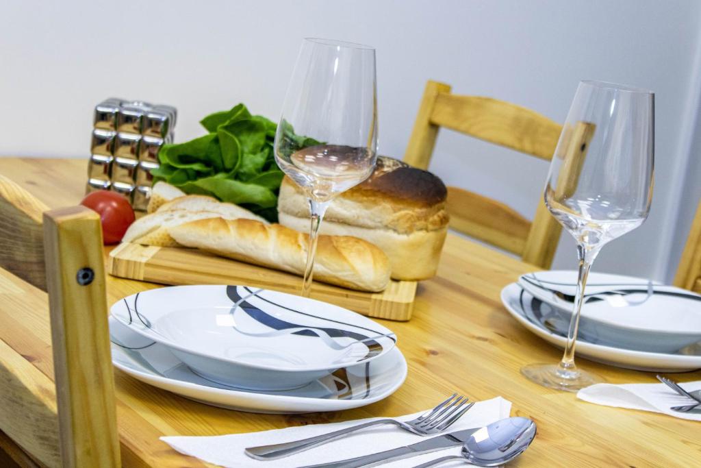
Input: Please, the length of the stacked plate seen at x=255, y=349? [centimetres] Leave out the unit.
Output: 23.1
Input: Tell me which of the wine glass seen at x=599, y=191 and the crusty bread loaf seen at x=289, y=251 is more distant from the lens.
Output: crusty bread loaf
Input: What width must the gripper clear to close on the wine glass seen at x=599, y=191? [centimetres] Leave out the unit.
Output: 8.5
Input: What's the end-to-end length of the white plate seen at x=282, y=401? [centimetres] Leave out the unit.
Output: 20.9
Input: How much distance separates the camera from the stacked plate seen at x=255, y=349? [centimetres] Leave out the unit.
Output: 94.9
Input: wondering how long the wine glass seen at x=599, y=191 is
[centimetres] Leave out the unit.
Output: 25.5
